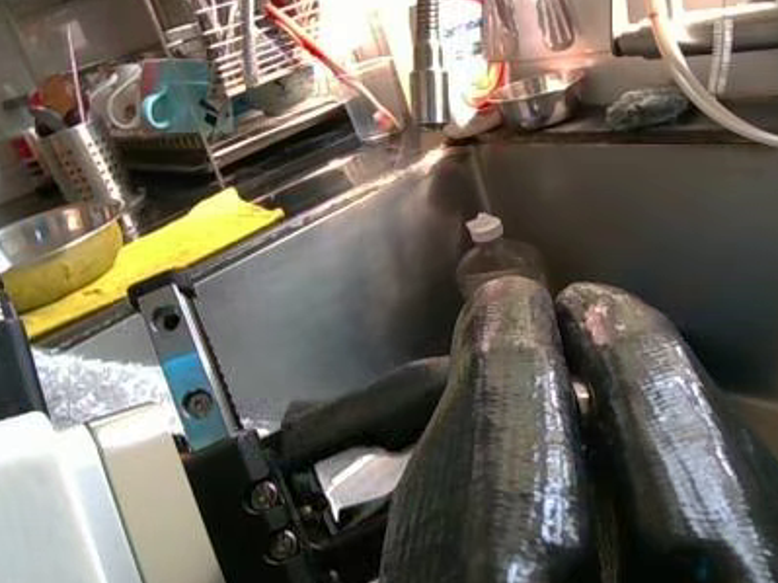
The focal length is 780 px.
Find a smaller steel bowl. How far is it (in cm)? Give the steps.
Location: (537, 102)
Opposite edges: (501, 112), (578, 91)
Apparent size = √((578 − 501)² + (112 − 91)²) = 80 px
True size ≈ 6.9 cm
Distance from the camera = focal length × true size ÷ apparent size = 780 × 6.9 ÷ 80 = 67.3 cm
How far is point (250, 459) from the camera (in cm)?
14.4
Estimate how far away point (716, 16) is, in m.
0.50
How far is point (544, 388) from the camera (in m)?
0.07
